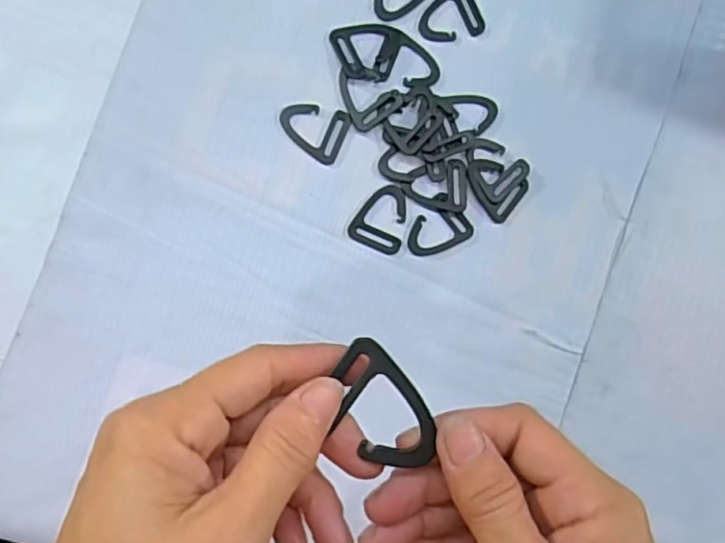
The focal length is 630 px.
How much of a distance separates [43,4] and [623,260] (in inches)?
16.37

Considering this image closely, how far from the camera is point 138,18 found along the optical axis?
401mm

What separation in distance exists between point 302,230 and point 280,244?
0.056 feet

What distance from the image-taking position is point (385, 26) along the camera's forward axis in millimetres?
422

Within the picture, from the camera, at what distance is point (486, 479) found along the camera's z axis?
19.4 cm

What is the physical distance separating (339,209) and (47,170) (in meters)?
0.183

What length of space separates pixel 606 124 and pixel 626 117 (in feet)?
0.050

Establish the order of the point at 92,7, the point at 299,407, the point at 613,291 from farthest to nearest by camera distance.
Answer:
the point at 613,291, the point at 92,7, the point at 299,407

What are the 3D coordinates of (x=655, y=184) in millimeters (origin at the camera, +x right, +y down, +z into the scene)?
(208, -62, 445)

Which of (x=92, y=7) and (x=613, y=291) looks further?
(x=613, y=291)

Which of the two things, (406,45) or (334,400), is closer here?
(334,400)

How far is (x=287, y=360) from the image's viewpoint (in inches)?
7.97

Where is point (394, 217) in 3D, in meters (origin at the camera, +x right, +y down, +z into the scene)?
(0.021, -0.036, 0.420)

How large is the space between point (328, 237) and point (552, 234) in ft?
0.511

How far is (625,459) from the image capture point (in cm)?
43.3

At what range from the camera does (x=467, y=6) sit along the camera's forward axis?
0.428 meters

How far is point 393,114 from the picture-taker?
418 millimetres

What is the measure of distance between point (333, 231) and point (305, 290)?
0.043 metres

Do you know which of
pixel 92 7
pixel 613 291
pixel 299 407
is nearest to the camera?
pixel 299 407

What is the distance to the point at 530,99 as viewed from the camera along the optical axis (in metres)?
0.436

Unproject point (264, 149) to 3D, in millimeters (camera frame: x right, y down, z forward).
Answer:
(-63, -79, 409)

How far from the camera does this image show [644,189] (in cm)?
44.3
